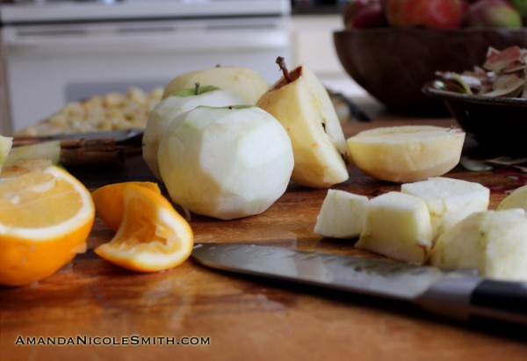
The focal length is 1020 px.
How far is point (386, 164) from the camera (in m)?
0.643
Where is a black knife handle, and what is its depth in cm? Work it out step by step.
Position in the image: (477, 299)
Endpoints: (419, 297), (526, 303)
Span in the image = √((526 − 419)² + (303 − 297)²) = 107 px
True span ≈ 4.7 cm
Distance = focal length × true span ÷ span in the image = 1020 × 4.7 ÷ 107 = 44.8 cm
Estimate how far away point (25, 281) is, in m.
0.501
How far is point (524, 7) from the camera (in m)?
0.910
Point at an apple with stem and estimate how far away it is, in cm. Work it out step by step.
Position in the image: (309, 126)
Endpoints: (279, 56), (332, 184)
Span in the image = √((332 − 279)² + (184 − 56)²) = 139 px
True span ≈ 8.5 cm
Distance = focal length × true span ÷ span in the image = 1020 × 8.5 ÷ 139 = 62.4 cm
